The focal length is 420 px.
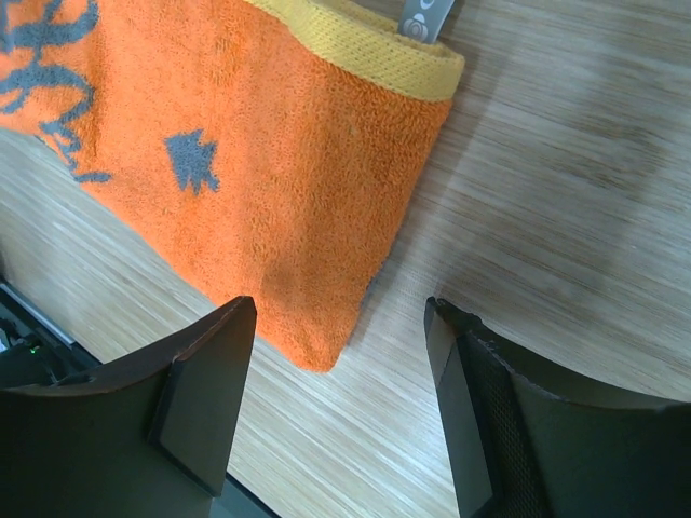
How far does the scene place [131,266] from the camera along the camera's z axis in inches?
10.18

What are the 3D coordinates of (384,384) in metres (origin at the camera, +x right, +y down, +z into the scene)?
(0.016, 0.054, 0.179)

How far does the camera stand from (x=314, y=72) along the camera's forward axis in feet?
0.38

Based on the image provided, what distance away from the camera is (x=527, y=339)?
13.7cm

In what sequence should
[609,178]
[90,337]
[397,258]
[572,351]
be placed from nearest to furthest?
[609,178], [572,351], [397,258], [90,337]

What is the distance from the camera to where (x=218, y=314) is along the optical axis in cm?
12.6

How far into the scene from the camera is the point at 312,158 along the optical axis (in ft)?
0.41

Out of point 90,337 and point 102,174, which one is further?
point 90,337

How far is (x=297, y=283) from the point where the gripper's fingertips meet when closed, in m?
0.02

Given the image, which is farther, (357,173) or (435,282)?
(435,282)

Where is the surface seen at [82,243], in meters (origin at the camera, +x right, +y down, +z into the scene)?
(-0.179, -0.010, 0.283)

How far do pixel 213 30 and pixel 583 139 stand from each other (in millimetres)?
120

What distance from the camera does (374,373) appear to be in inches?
7.11

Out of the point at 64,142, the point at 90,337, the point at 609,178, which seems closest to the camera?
the point at 609,178

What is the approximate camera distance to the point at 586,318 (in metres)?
0.12

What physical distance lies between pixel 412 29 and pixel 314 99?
32mm

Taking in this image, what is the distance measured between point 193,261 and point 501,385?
13.9cm

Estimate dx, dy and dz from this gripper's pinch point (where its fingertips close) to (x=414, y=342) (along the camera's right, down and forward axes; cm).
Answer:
(2.9, 1.4, 1.3)

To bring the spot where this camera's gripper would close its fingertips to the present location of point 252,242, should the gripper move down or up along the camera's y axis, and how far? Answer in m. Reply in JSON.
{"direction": "up", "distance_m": 0.024}

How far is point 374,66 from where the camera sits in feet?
0.35

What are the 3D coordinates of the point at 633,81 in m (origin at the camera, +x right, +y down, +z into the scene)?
(0.067, -0.042, 0.098)

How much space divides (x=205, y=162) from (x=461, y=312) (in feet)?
0.36

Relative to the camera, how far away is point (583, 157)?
110 mm

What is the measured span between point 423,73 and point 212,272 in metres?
0.12

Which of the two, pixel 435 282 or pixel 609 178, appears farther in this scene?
pixel 435 282

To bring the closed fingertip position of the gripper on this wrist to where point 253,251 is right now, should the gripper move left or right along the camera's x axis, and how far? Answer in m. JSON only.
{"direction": "left", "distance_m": 0.032}

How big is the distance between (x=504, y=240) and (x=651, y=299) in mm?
41
